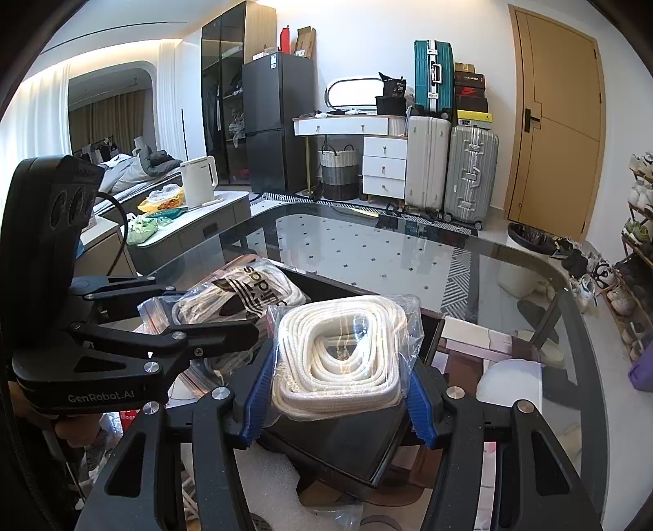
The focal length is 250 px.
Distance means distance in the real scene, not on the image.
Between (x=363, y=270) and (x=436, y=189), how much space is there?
1591mm

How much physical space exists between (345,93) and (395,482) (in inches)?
99.20

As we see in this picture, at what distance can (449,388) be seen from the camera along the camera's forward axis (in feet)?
0.257

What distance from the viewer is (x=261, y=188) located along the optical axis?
92.74 inches

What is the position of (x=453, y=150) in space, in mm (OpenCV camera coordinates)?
(790, -914, 1420)

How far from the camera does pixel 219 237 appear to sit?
46.4 centimetres

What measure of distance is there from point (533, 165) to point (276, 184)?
238.8cm

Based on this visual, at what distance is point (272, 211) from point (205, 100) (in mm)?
2820

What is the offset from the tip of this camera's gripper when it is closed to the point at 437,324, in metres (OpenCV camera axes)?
(0.067, -0.008, 0.033)

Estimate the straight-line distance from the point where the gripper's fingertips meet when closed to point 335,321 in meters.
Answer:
0.019

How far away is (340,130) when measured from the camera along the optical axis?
67.70 inches

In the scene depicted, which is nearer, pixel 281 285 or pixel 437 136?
pixel 281 285

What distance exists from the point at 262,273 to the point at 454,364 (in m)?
0.191

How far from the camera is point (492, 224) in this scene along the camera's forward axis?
5.668 ft

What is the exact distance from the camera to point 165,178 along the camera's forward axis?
1.402m

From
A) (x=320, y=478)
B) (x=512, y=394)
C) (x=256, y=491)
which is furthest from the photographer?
(x=512, y=394)

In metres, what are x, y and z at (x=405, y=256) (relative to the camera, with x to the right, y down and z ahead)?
(0.109, -0.044, 0.402)

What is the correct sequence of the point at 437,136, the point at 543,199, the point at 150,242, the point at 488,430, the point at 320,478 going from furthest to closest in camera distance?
the point at 543,199 → the point at 437,136 → the point at 150,242 → the point at 320,478 → the point at 488,430

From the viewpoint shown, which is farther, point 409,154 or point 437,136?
point 409,154

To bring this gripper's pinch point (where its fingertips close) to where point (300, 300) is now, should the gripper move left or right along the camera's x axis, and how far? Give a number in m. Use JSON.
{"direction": "left", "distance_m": 0.029}

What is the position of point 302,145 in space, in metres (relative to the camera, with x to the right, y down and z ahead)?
(-0.343, -1.299, 2.104)

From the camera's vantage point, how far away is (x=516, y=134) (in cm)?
141.8

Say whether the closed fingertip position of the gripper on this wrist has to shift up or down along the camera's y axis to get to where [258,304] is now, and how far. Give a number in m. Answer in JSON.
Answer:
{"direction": "up", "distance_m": 0.022}

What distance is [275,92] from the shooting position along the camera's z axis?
5.515 ft

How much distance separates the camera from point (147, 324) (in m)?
0.119

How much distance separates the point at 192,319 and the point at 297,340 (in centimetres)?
7.1

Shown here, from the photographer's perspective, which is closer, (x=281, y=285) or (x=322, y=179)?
(x=281, y=285)
